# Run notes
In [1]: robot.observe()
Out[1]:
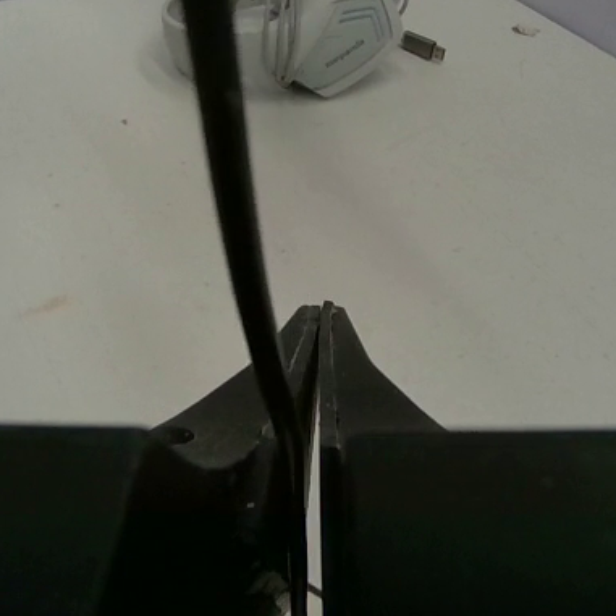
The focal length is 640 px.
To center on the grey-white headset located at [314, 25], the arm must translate left.
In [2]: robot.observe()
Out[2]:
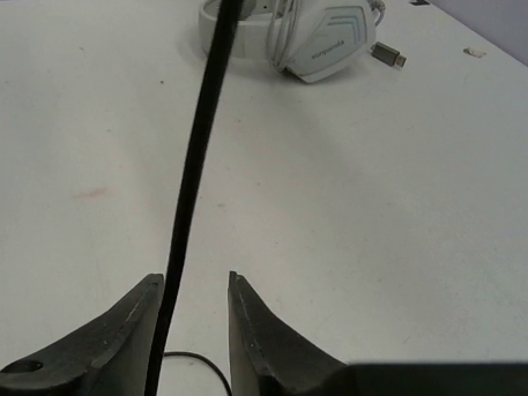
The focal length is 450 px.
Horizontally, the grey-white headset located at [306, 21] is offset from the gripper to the right.
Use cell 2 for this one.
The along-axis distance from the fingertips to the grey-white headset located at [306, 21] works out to 39cm.
